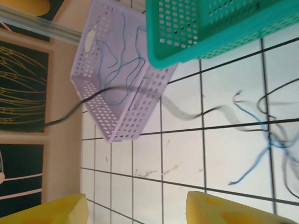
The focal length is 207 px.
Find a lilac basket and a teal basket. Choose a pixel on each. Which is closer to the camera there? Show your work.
Lilac basket: at (132, 111), depth ≈ 41.1 cm
Teal basket: at (200, 26), depth ≈ 35.5 cm
Depths: 35.5 < 41.1
Closer to the camera: teal basket
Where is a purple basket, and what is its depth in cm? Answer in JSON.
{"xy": [122, 117], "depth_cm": 40.3}
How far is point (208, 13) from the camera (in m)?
0.351
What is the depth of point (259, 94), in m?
0.282
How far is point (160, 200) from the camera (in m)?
0.418
